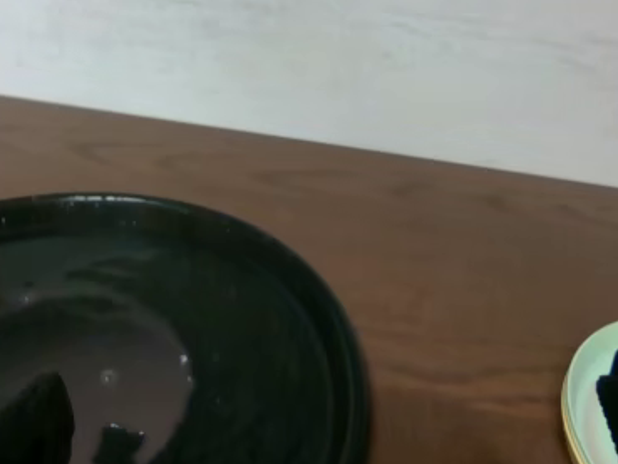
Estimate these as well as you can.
Prompt: Based on this photo, what's the distance between pixel (441, 297) and pixel (528, 379)? (Unit: m) Tell me briefly.
Response: That's roughly 0.083 m.

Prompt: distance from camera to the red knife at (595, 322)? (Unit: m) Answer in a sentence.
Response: I'd need a view that shows the red knife, and this one doesn't.

Prompt: Can you see a white wall? Return a boolean.
Response: True

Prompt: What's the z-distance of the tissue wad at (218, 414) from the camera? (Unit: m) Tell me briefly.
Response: This photo doesn't show any tissue wad.

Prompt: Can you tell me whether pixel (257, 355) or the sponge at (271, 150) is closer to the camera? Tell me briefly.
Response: I can't see the sponge here.

